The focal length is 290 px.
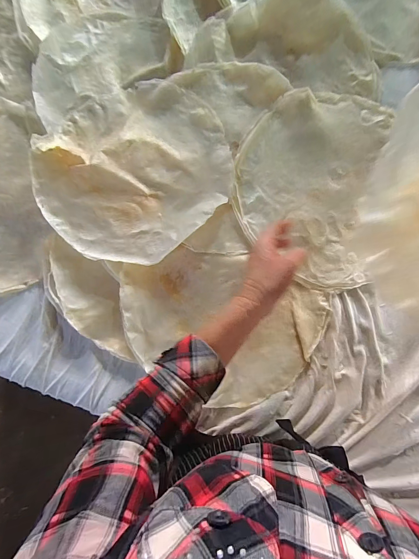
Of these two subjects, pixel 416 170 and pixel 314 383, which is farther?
pixel 314 383

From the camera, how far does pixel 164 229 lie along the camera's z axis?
485 millimetres

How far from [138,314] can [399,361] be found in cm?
43.0

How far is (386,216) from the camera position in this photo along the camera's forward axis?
1.291 ft

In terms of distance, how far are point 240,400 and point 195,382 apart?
0.185m

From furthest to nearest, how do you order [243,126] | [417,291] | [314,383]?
1. [243,126]
2. [314,383]
3. [417,291]

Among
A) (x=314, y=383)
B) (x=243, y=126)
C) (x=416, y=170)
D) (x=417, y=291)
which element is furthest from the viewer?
(x=243, y=126)

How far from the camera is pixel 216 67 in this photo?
0.524m

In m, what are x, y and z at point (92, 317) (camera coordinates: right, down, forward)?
(-0.189, 0.061, 0.465)

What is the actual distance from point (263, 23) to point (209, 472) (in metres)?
0.701

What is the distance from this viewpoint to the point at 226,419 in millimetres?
446

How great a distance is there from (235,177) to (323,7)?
1.111ft

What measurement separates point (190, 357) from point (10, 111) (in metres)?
0.562

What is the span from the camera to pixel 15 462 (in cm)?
116.3

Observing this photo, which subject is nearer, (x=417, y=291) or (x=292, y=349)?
(x=417, y=291)

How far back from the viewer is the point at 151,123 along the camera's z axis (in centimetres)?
51.6

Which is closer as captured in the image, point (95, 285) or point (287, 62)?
point (95, 285)

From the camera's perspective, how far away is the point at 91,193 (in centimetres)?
47.8

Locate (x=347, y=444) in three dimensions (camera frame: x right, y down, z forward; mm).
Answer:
(210, 250, 437)

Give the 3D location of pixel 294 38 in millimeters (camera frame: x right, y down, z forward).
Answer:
(158, -448, 535)

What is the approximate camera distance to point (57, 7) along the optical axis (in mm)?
538

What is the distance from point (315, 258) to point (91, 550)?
452 millimetres

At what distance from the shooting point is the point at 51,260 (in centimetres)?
46.3
